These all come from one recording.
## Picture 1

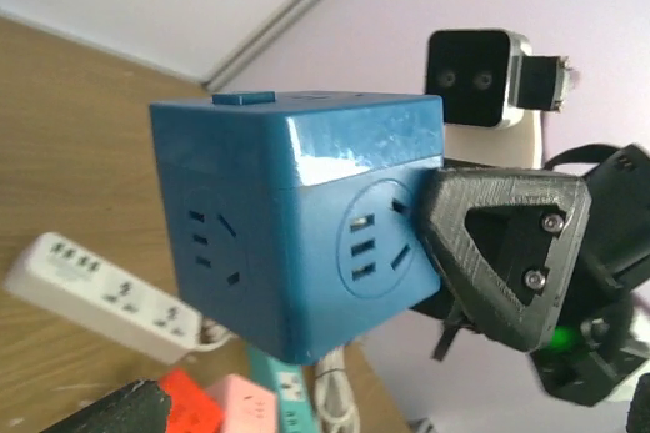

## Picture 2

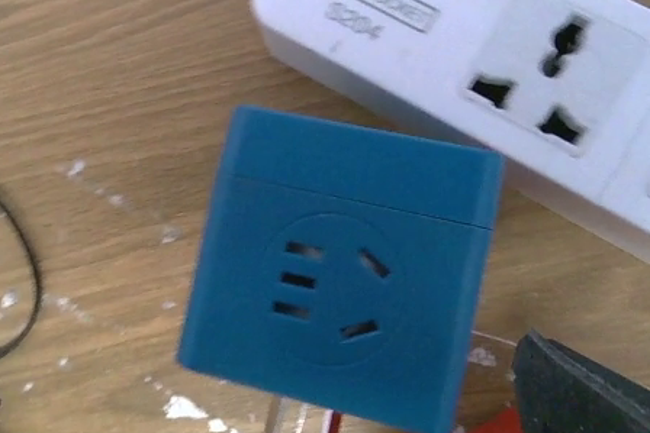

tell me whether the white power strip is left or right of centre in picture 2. right
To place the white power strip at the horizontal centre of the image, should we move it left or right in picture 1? right
